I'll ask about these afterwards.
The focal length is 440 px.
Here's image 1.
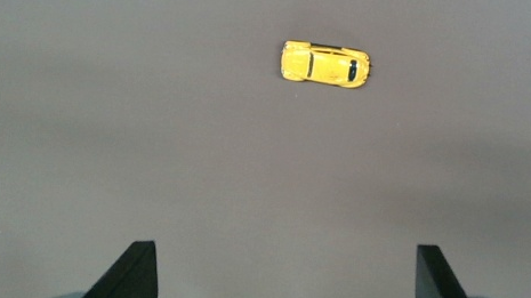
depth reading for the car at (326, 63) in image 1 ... 51.5cm
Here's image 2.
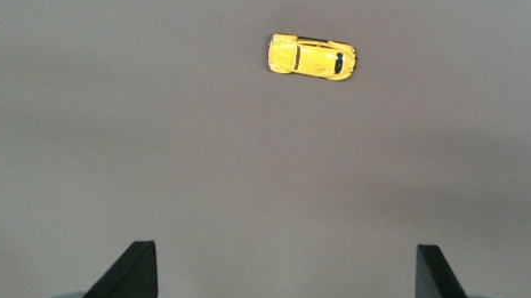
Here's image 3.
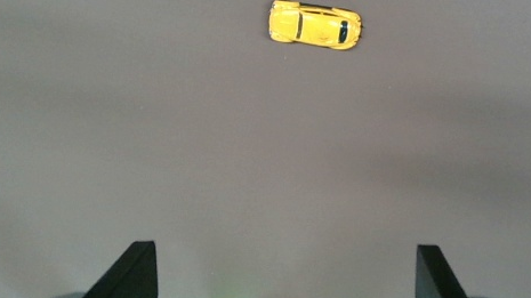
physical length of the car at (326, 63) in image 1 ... 10.7cm
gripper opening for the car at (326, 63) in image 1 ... 4.5cm
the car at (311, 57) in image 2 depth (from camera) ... 52.3cm
